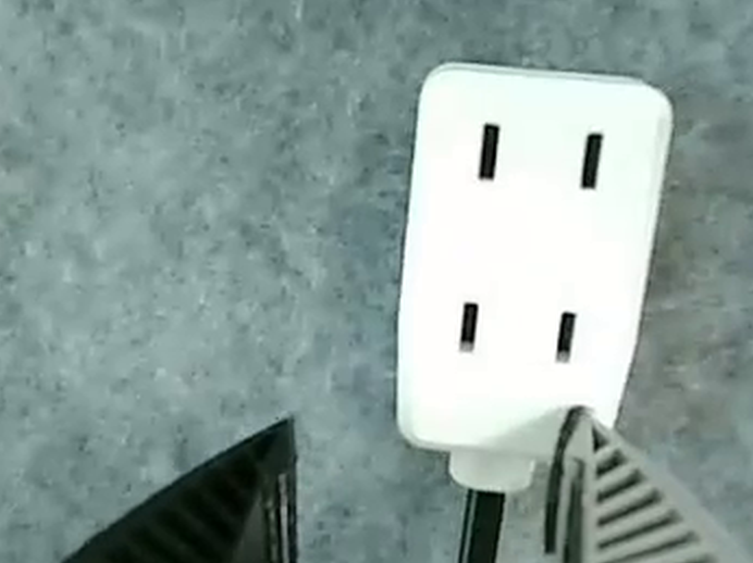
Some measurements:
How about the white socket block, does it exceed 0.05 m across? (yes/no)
No.

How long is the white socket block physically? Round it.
I'd put the white socket block at 0.05 m.

